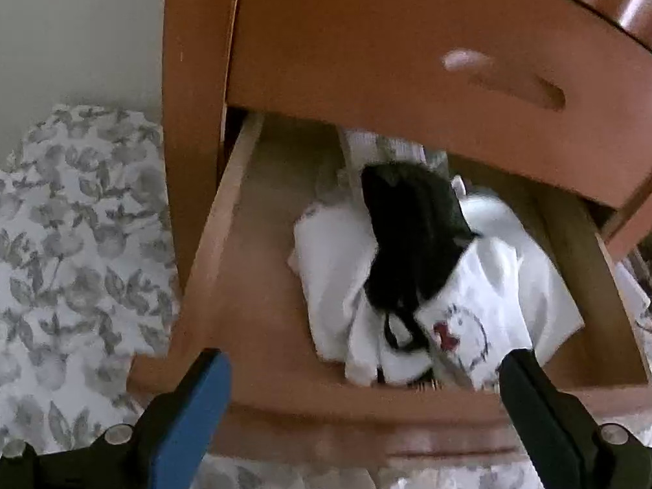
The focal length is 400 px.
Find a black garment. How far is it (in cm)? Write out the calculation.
Location: (420, 227)
Opposite edges: (417, 164), (423, 347)
Size in the image = √((423 − 417)² + (347 − 164)²) = 183 px
Physical size ≈ 12.6 cm
Depth = focal length × physical size / size in the image = 400 × 12.6 / 183 = 27.5 cm
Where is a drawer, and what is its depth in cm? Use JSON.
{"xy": [388, 28], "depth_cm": 22.0}
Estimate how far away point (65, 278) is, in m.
0.401
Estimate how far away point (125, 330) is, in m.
0.393
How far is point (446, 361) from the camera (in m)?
0.255
